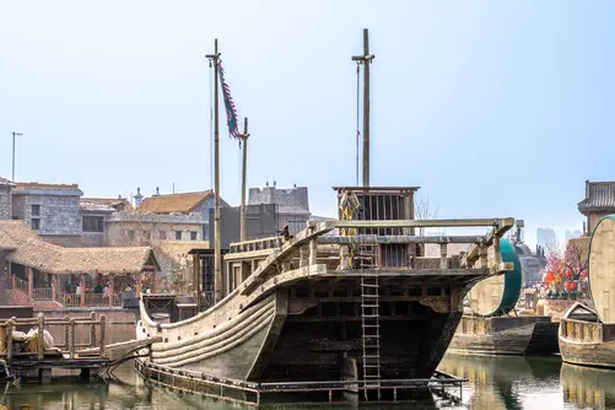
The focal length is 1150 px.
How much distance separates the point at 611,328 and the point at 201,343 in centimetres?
1190

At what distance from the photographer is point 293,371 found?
79.1 ft

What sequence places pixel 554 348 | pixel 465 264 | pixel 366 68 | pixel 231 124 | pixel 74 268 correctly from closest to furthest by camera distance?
pixel 465 264, pixel 366 68, pixel 231 124, pixel 554 348, pixel 74 268

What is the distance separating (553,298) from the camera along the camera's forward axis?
49230 millimetres

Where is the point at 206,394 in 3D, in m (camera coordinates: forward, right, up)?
(25.58, -2.25, -4.23)

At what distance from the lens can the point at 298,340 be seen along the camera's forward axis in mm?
23809

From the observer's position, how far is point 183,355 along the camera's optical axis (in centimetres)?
2719

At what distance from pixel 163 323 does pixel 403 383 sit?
30.2 feet

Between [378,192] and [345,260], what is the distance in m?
4.07

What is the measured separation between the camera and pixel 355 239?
20.2 m

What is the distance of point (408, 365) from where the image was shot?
24531 mm

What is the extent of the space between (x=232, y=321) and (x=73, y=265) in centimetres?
4370

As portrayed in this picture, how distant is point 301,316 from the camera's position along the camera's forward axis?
22.5m

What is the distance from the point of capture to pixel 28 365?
28.8m

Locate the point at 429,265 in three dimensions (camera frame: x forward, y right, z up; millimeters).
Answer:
(22358, 2360, -1181)

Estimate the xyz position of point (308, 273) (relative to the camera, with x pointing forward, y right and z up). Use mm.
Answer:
(20191, 21, -1197)

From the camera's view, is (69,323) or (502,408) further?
(69,323)

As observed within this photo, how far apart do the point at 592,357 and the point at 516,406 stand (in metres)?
7.63

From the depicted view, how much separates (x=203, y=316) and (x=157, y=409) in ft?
7.87

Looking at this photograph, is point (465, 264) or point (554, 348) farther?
point (554, 348)

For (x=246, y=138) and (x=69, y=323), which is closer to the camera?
(x=69, y=323)

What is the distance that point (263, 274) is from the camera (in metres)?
22.2

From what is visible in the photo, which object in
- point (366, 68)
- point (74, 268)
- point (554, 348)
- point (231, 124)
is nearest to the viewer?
point (366, 68)
